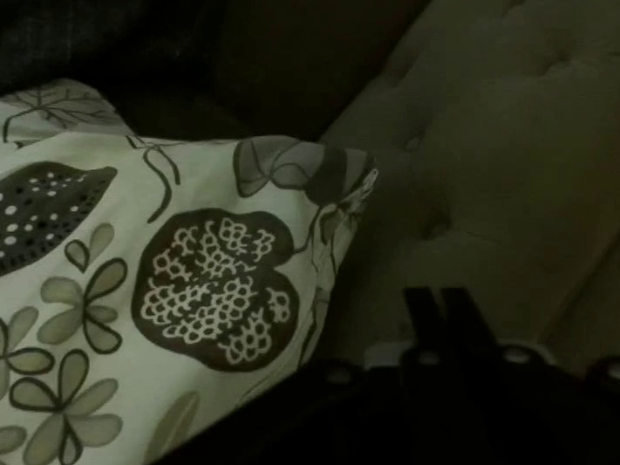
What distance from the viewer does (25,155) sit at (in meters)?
0.421

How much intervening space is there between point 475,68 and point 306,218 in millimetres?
269

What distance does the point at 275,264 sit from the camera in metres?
0.360

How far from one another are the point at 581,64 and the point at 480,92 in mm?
84

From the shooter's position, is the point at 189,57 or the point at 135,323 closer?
the point at 135,323

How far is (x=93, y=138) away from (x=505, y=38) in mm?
359

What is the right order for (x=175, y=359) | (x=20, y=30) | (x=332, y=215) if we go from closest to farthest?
(x=175, y=359)
(x=332, y=215)
(x=20, y=30)

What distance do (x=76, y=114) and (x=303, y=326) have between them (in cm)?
24.7

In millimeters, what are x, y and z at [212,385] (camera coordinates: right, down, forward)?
(-49, 77, 318)

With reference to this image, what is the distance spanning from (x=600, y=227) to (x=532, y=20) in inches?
8.82

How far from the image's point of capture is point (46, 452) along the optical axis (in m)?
0.289

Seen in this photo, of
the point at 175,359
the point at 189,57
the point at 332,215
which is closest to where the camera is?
the point at 175,359

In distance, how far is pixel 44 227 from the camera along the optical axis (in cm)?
37.2

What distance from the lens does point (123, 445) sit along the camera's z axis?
0.964 ft

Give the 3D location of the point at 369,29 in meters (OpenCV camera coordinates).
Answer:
(0.065, -0.221, 0.704)

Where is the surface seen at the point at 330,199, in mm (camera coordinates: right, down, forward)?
(13, -21, 406)

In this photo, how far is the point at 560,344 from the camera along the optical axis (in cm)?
42.3

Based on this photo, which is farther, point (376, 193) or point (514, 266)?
point (376, 193)

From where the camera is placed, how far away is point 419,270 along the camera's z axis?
17.38 inches

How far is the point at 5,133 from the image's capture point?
0.447 metres

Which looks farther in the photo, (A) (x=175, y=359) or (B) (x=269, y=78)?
(B) (x=269, y=78)

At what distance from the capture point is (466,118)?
1.692 feet

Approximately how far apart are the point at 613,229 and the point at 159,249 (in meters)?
0.294
